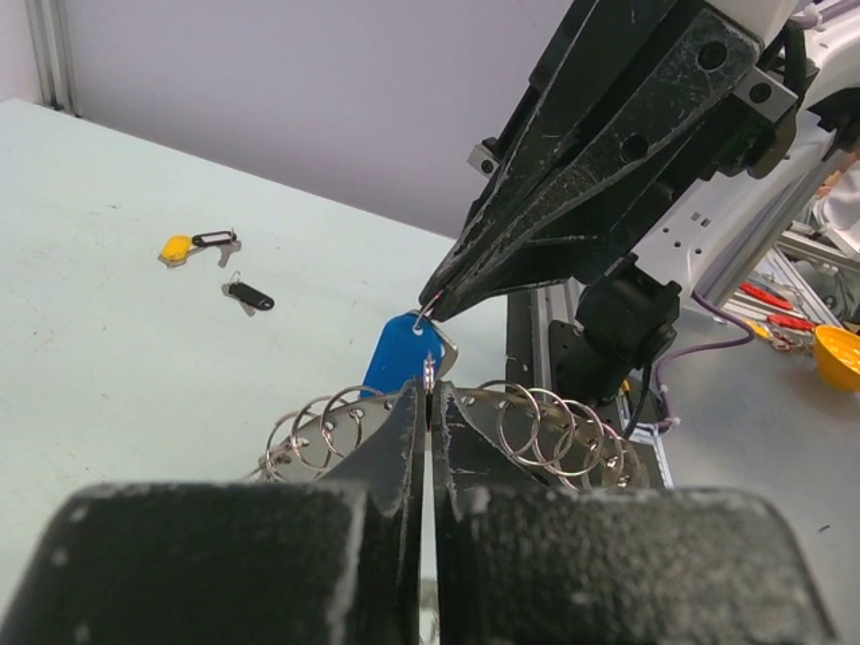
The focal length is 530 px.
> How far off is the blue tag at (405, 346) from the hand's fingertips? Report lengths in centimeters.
about 3.0 cm
